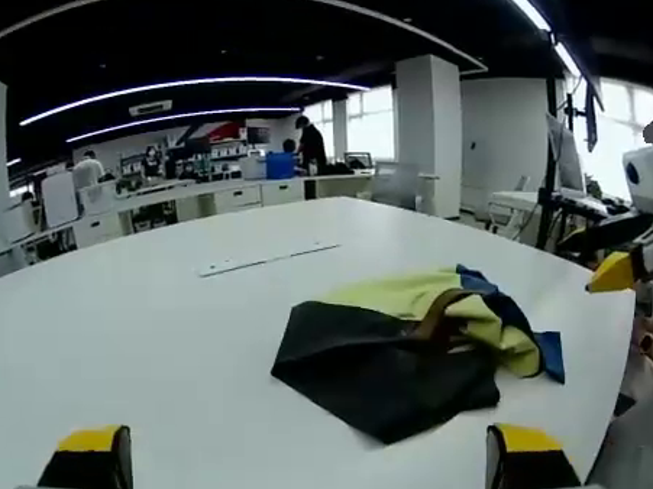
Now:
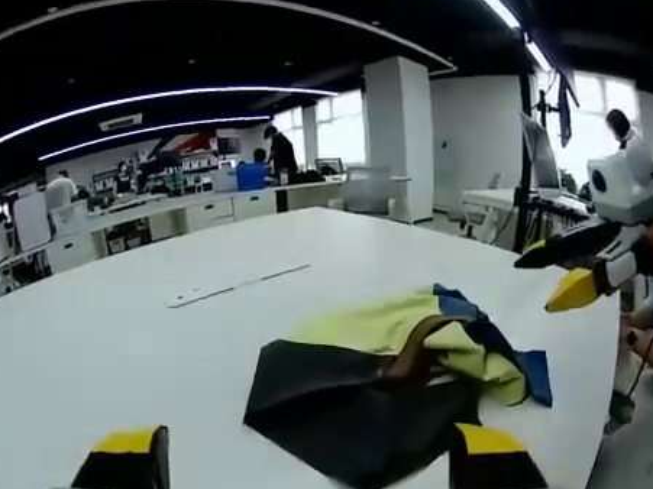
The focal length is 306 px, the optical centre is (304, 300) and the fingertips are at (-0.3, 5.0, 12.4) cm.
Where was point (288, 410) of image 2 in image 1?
[315, 362]
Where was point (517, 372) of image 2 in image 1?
[532, 344]
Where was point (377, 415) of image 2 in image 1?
[399, 372]
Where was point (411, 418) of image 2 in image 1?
[432, 378]
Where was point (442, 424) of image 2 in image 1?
[460, 386]
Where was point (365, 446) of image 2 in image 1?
[387, 399]
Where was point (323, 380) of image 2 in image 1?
[350, 337]
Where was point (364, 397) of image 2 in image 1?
[387, 354]
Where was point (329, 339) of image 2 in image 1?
[357, 302]
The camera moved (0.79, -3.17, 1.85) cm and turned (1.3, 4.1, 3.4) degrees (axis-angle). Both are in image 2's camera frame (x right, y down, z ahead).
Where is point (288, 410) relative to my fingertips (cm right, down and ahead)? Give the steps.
In image 1: (315, 362)
Lens distortion: too large to triangulate
Depth ~ 24.8 cm
Right of the camera ~ -1.3 cm
Down from the camera ~ 9.3 cm
Offset = (right, down, depth) - fingertips = (-1.3, 9.3, 24.8) - (-0.3, 5.0, 12.4) = (-1.0, 4.3, 12.4) cm
Between the fingers? no
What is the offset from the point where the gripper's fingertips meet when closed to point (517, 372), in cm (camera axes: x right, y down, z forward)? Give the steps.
In image 1: (532, 344)
Lens distortion: too large to triangulate
Depth ~ 23.2 cm
Right of the camera ~ 20.2 cm
Down from the camera ~ 6.8 cm
Offset = (right, down, depth) - fingertips = (20.2, 6.8, 23.2) - (-0.3, 5.0, 12.4) = (20.5, 1.8, 10.8) cm
Between the fingers? no
